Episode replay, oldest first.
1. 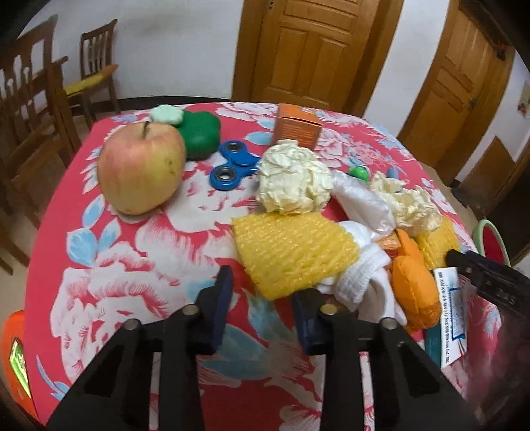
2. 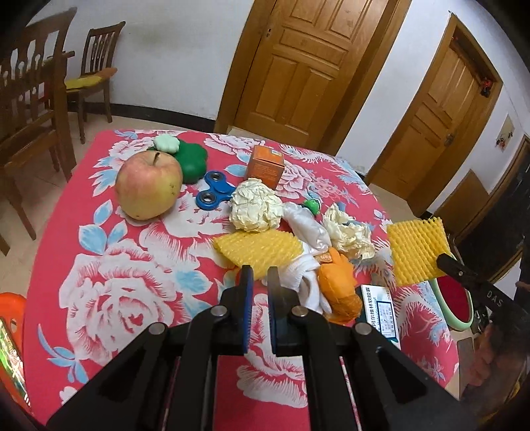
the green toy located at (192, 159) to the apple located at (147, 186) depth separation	3.6 inches
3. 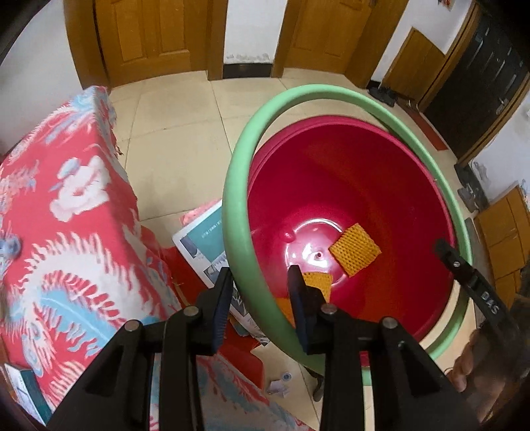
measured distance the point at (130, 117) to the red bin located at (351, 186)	48.9 inches
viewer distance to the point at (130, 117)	35.3 inches
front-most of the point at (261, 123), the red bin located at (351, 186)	the point at (261, 123)
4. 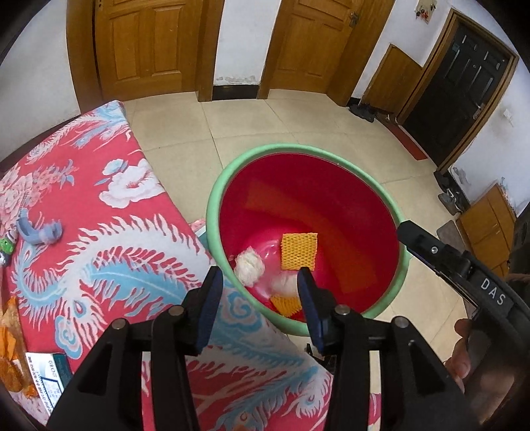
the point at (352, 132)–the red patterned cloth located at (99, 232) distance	68.5 inches
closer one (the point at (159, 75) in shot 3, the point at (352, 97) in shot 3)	the point at (352, 97) in shot 3
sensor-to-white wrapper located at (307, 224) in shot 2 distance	8.5 inches
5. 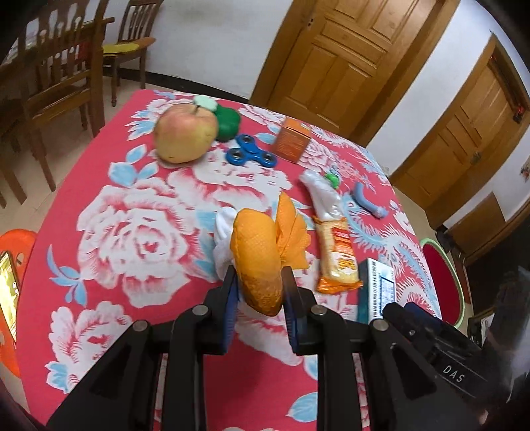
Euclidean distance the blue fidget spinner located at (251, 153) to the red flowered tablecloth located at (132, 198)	6.3 inches
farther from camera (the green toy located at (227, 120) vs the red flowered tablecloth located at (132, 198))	the green toy
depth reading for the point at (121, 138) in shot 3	32.4 inches
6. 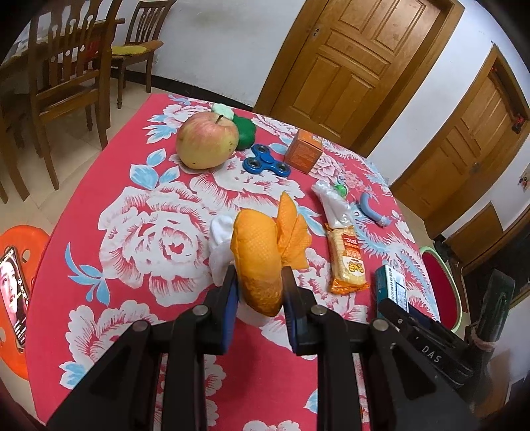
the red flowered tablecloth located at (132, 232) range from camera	6.4 inches
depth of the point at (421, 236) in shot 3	7.2 inches
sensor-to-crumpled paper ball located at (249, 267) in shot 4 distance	15.0 inches
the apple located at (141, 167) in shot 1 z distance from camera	4.2 inches
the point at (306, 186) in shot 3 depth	8.3 inches
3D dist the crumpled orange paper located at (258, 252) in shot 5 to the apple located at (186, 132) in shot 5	5.9 inches
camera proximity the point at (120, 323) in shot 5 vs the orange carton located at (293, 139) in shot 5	the point at (120, 323) in shot 5
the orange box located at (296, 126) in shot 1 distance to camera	7.1 inches
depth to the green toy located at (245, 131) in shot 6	11.2 inches
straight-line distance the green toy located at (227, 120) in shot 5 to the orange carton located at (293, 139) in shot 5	3.9 inches
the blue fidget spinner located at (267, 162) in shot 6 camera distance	11.1 inches
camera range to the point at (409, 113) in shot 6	41.4 inches
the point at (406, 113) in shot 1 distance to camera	43.6 inches
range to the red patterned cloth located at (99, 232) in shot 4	5.3 inches
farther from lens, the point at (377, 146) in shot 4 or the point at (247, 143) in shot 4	the point at (377, 146) in shot 4
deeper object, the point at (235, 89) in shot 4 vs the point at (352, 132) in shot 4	the point at (352, 132) in shot 4
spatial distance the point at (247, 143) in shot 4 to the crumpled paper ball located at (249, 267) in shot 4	33.9 inches
